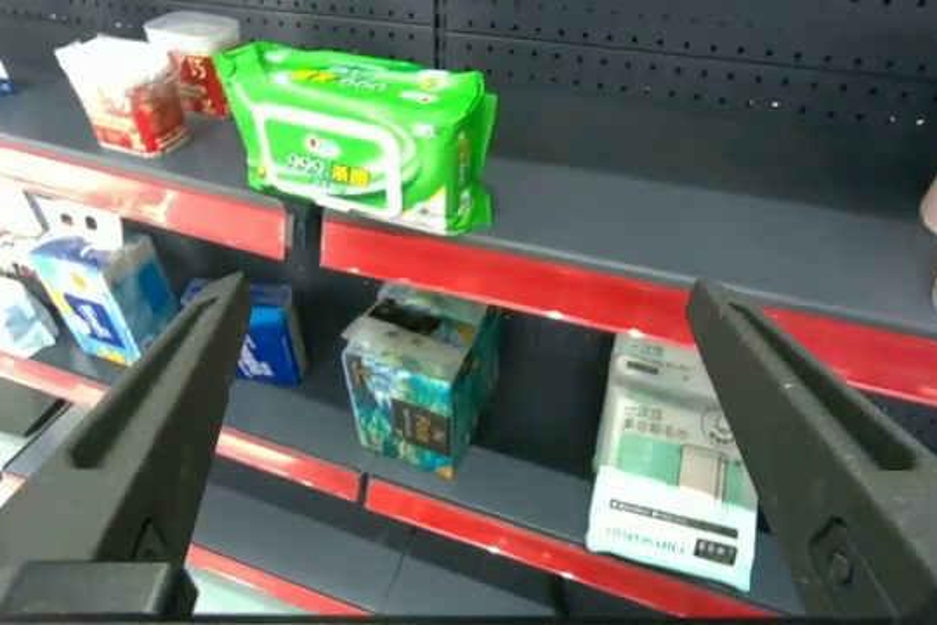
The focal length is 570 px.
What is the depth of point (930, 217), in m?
0.431
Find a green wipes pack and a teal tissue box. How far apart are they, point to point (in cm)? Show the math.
Green wipes pack: pixel (361, 129), depth ≈ 37.9 cm
Teal tissue box: pixel (422, 382), depth ≈ 60.7 cm
Gap in the image plane ≈ 19.6 cm
Depth gap = 60.7 − 37.9 = 22.8 cm
Total distance = √(gap in the image plane² + depth gap²) = √(19.6² + 22.8²) = 30.1 cm
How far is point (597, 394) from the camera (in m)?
0.807
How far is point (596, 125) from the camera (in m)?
0.565
